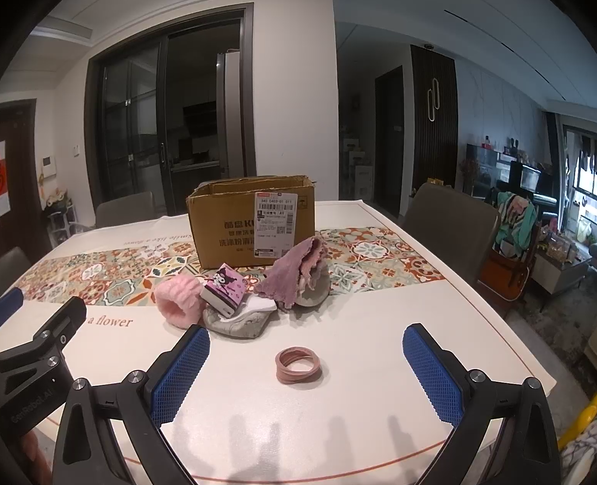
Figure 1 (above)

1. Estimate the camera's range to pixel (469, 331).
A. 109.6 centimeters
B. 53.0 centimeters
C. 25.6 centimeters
C
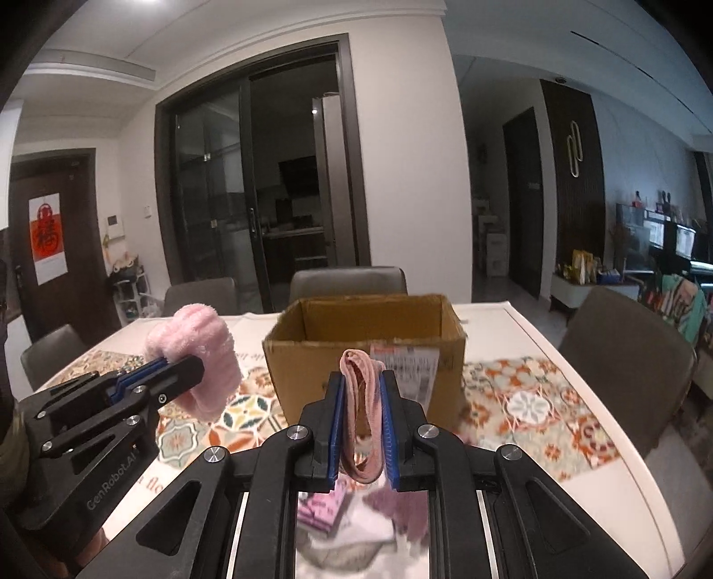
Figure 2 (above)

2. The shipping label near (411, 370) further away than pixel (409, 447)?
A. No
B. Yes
B
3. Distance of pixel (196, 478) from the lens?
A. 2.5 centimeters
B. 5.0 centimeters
B
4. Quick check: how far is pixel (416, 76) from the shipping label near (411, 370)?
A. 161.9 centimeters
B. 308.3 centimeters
A
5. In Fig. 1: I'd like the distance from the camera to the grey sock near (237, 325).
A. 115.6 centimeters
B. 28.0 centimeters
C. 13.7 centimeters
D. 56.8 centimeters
B
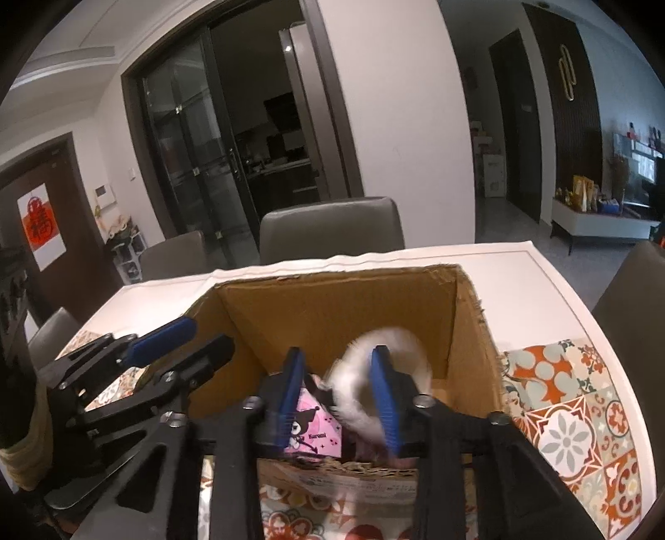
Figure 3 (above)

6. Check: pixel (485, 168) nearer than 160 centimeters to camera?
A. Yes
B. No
B
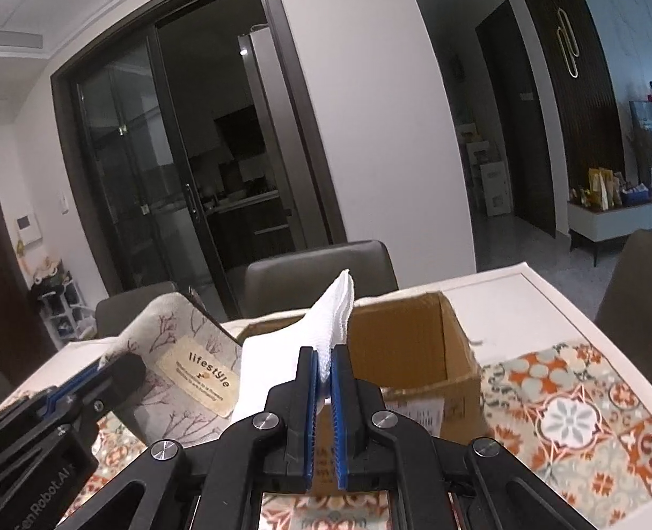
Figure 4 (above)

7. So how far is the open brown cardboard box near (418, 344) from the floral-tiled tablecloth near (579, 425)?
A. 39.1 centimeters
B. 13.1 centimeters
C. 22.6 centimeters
C
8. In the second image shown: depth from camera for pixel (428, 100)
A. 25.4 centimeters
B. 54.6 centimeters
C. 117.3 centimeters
C
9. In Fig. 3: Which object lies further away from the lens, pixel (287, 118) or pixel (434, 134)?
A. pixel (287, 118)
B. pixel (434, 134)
A
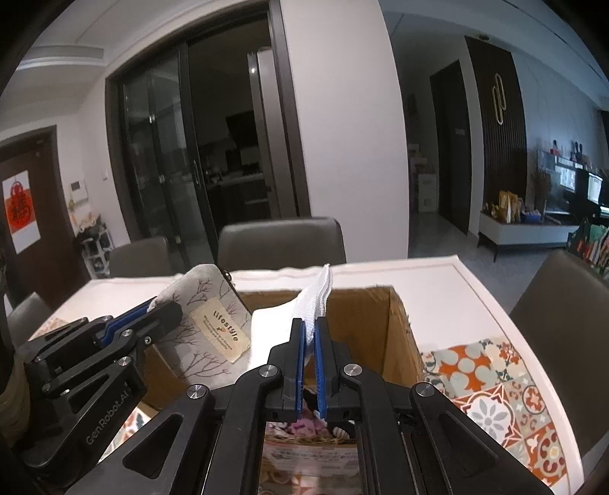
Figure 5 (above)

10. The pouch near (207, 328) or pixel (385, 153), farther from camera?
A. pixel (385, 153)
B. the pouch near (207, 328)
A
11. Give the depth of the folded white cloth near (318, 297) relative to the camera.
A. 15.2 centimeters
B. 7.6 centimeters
A
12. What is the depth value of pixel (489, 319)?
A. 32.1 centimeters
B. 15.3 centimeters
A
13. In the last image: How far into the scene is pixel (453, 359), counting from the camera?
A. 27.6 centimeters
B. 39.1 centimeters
A
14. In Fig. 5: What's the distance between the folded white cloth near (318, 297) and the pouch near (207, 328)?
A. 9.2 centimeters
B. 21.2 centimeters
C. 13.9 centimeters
A
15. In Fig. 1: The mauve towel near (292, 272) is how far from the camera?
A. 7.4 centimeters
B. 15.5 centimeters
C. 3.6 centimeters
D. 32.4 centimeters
D
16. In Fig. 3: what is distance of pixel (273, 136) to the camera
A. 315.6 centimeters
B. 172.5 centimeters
A
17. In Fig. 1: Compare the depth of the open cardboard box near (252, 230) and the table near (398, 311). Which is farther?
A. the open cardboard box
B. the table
A
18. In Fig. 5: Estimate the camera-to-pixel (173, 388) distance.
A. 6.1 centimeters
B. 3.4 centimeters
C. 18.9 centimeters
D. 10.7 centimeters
C
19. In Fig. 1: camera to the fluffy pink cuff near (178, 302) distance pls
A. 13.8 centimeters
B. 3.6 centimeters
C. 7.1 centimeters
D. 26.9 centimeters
D
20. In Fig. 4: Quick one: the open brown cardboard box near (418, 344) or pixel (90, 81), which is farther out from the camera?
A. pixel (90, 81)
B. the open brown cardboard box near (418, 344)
A
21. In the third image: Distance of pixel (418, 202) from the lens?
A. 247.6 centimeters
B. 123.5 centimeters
B
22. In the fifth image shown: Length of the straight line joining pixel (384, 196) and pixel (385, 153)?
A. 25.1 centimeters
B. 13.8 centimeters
A
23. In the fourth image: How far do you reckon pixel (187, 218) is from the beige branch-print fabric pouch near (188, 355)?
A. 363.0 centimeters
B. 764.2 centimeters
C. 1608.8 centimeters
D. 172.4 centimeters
D
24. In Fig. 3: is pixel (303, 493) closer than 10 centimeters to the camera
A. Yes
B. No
B
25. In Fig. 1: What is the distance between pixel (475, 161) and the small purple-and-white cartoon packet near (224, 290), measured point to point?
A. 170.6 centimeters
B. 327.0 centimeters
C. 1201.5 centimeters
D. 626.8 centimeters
B
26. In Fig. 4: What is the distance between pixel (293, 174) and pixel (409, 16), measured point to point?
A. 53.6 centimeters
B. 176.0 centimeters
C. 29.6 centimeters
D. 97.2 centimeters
D
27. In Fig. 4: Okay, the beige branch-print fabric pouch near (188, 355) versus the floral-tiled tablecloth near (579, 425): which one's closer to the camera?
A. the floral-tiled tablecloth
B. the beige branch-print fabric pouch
B
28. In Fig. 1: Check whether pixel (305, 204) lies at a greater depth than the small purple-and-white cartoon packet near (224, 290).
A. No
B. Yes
B
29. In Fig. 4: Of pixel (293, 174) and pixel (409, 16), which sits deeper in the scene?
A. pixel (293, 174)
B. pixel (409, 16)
A
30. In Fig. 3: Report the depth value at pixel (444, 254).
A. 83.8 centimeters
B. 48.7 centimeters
B
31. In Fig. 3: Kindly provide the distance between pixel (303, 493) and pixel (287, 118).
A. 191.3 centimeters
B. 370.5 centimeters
B
